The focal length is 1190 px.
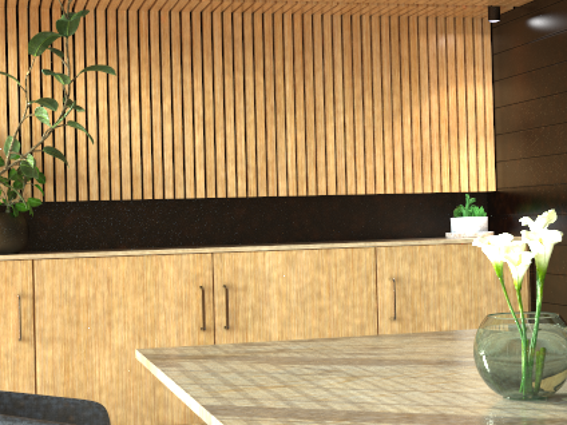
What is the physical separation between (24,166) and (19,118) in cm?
270

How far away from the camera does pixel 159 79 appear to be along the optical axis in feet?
29.5

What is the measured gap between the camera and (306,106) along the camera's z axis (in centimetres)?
927

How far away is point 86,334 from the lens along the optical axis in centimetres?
826

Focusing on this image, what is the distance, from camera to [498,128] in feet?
31.4

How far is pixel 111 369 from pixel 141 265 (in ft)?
2.44

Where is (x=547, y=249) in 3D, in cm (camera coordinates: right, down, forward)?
(76, 11, 339)

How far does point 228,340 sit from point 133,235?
124cm

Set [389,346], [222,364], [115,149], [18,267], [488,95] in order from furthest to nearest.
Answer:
[488,95] → [115,149] → [18,267] → [389,346] → [222,364]

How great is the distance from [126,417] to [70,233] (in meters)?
1.54

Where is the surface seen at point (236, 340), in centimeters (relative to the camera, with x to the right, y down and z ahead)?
(-34, 91, 851)

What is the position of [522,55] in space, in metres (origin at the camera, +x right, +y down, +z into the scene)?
(1.85, -1.22, 9.09)

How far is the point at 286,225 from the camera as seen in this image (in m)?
9.44

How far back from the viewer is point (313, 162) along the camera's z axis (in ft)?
30.5

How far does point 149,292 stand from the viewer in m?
8.37

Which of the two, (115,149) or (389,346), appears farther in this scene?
(115,149)

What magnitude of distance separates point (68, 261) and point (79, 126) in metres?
2.24

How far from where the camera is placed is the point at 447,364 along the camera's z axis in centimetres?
425

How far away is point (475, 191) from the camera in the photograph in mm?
9814

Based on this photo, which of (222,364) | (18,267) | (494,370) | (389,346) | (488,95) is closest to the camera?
(494,370)

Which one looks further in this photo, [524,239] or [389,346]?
[389,346]

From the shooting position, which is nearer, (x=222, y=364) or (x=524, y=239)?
(x=524, y=239)

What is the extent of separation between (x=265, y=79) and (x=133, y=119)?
1.08 m
